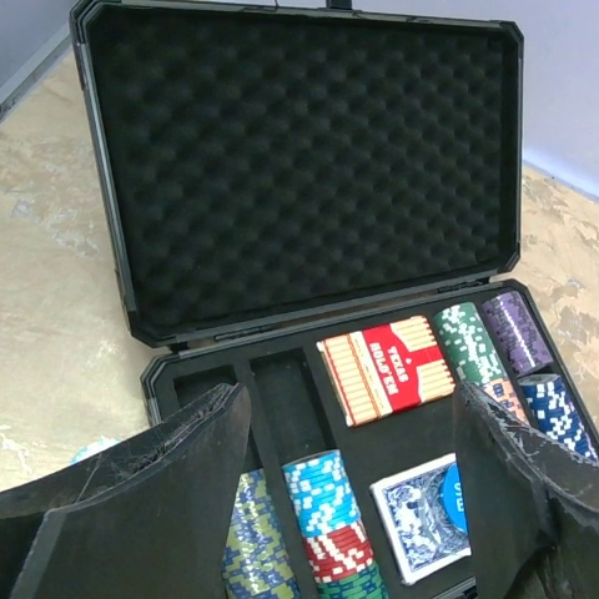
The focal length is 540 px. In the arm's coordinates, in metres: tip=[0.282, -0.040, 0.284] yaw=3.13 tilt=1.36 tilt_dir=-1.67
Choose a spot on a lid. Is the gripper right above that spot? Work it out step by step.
Lid: at (305, 127)
Spot straight below the gripper: (225, 521)
Gap right in the image ≈ 0.007 m
Gap up in the image ≈ 0.253 m
Image right, in the arm's axes = (cos(yaw), sin(yaw)) = (cos(3.13), sin(3.13)) = (-1.000, 0.012)
Image up, in the arm's axes = (-sin(yaw), cos(yaw)) = (-0.012, -1.000)
Move = gap right × image right + gap up × image up = 0.007 × (-1.000, 0.012) + 0.253 × (-0.012, -1.000) = (-0.010, -0.253) m
Goal = tip + move = (0.282, -0.040) + (-0.010, -0.253) = (0.272, -0.293) m
Length of the move = √((-0.010)² + (-0.253)²) = 0.253 m
Lined up (within 0.02 m)? 0.253 ≥ 0.02, so no
